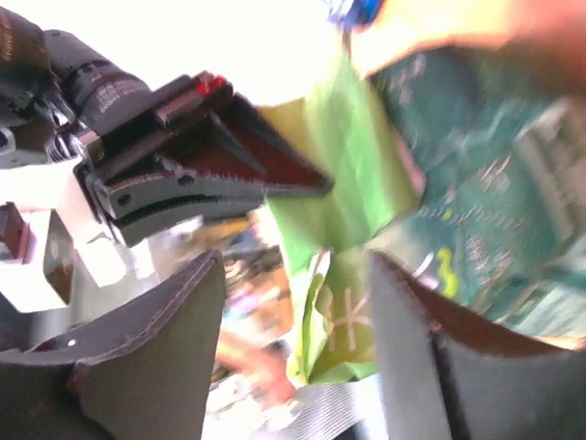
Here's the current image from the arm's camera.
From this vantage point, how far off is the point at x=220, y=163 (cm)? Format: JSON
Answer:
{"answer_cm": 24.4}
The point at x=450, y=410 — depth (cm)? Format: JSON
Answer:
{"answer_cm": 6.7}
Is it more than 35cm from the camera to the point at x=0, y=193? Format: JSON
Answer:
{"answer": false}
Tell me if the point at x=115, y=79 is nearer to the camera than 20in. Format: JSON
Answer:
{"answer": true}
